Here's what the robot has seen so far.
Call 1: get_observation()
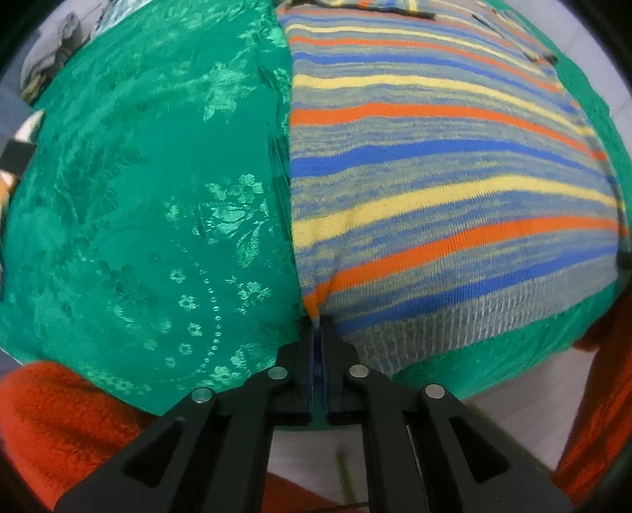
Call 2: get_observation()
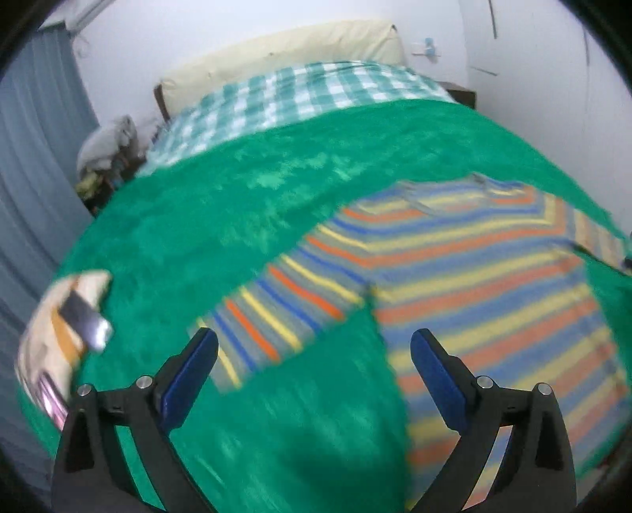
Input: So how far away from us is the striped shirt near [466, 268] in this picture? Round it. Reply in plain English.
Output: 0.29 m.
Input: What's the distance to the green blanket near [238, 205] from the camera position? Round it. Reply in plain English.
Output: Roughly 0.50 m.
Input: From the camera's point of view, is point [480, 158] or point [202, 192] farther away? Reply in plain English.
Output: Point [202, 192] lies farther out.
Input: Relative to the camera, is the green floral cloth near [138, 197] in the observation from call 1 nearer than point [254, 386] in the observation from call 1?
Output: no
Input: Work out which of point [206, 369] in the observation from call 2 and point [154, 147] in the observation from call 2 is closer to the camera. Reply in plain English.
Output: Point [206, 369] in the observation from call 2 is in front.
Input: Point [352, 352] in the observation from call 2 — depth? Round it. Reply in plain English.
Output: About 0.26 m from the camera.
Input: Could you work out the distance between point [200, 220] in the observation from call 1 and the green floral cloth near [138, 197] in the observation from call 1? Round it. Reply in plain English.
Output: About 0.06 m apart.
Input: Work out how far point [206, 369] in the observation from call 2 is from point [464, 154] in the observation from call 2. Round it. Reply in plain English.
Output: Roughly 0.64 m in a straight line.
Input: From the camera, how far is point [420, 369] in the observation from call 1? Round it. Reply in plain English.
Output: That's 0.11 m.
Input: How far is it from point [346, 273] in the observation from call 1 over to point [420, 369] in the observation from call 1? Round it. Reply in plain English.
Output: My estimate is 0.06 m.
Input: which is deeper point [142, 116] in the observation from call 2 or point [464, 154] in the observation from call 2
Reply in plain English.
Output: I'd go with point [142, 116] in the observation from call 2.
